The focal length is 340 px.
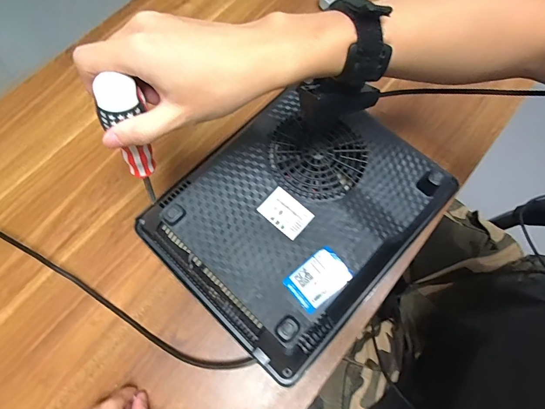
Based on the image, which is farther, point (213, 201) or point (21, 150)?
point (21, 150)

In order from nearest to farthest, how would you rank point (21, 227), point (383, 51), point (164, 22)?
1. point (164, 22)
2. point (383, 51)
3. point (21, 227)

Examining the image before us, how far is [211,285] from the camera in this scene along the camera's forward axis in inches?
16.13

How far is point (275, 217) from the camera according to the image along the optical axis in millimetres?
397

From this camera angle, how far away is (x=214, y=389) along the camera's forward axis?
0.386 meters

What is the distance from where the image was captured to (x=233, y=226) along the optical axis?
393 mm

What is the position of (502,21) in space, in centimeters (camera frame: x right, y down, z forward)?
(17.1, -13.5, 25.1)

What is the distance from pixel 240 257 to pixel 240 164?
115 mm

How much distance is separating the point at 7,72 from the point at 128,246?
162.1cm

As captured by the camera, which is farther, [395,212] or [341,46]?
[395,212]

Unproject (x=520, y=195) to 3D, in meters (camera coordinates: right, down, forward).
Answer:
(0.610, -0.022, 0.833)

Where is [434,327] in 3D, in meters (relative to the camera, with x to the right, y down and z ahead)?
(0.257, 0.196, 0.539)

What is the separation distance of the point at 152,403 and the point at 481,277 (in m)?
0.521

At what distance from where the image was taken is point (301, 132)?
434 mm

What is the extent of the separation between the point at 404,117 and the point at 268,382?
0.401m

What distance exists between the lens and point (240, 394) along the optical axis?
1.270ft

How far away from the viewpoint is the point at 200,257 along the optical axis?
14.94 inches

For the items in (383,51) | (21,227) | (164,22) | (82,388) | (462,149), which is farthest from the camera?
(462,149)

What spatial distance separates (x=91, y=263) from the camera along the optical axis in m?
0.426

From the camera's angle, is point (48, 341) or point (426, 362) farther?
point (426, 362)

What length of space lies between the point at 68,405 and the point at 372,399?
0.417 meters

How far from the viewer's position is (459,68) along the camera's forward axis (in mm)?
280

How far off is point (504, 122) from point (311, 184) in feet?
1.103
